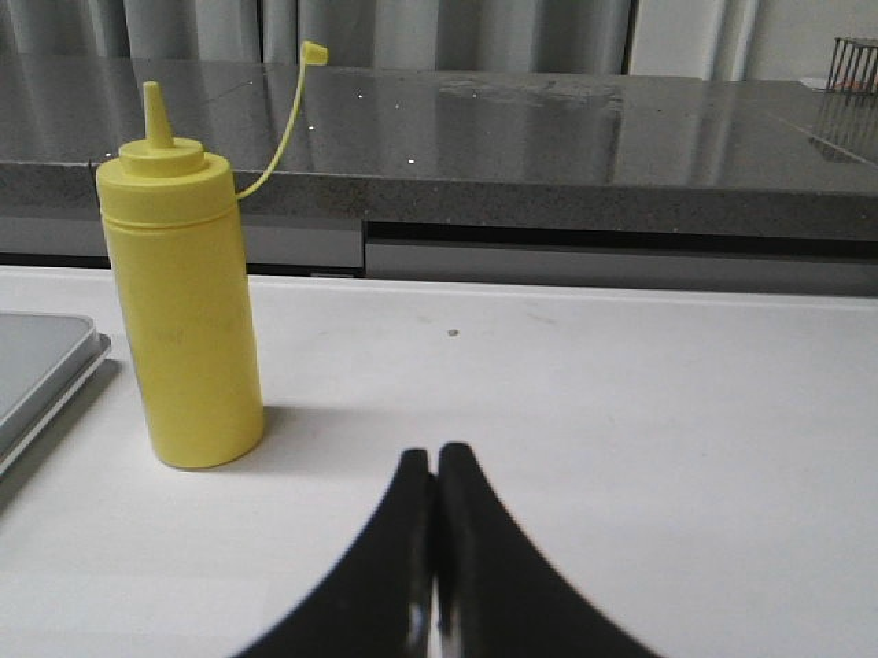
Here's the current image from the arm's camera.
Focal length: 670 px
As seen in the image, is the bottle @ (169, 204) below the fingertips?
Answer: no
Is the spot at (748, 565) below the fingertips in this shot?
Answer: yes
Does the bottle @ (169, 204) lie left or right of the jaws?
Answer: left
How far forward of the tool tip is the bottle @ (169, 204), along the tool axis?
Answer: 203 millimeters
